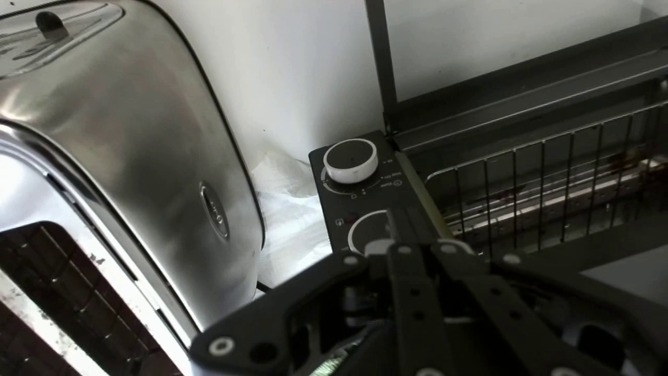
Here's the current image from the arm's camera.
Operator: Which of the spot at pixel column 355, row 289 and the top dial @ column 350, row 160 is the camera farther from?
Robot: I think the top dial @ column 350, row 160.
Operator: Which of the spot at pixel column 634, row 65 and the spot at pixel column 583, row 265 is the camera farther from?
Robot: I think the spot at pixel column 634, row 65.
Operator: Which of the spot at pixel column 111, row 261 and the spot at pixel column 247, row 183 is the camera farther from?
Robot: I think the spot at pixel column 247, row 183.
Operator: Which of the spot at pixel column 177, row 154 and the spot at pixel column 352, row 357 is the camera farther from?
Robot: I think the spot at pixel column 177, row 154.
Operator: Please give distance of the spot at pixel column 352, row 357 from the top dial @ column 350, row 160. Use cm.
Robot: My estimate is 21.4 centimeters.
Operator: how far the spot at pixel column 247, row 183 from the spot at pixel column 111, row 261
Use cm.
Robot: Somewhere around 17.0 centimeters.
